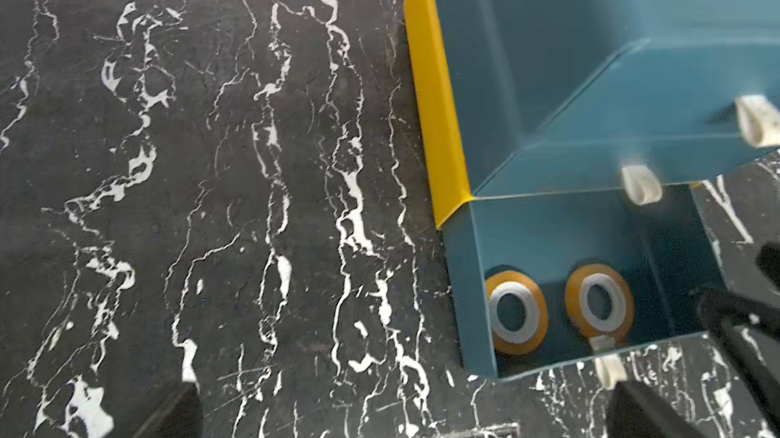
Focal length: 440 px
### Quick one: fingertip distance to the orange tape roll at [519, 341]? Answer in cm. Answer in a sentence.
The straight-line distance between the gripper tips and the orange tape roll at [519, 341] is 23.9 cm.

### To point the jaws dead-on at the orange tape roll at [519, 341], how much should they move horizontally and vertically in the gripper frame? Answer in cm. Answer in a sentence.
The in-plane displacement from the gripper axis to the orange tape roll at [519, 341] amounts to 7.9 cm right and 16.1 cm down.

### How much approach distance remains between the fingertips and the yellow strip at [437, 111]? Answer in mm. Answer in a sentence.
Measured along the approach axis, the fingertips are short of the yellow strip at [437, 111] by 233 mm.

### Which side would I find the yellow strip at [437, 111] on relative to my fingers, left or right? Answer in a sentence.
With the gripper as reference, the yellow strip at [437, 111] sits to the right.

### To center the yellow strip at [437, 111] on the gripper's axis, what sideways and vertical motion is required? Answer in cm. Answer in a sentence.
The alignment correction needed for the yellow strip at [437, 111] in gripper coordinates is 2.1 cm right and 2.6 cm down.

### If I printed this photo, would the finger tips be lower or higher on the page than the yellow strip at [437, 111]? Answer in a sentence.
In the photo, the finger tips appear lower than the yellow strip at [437, 111].

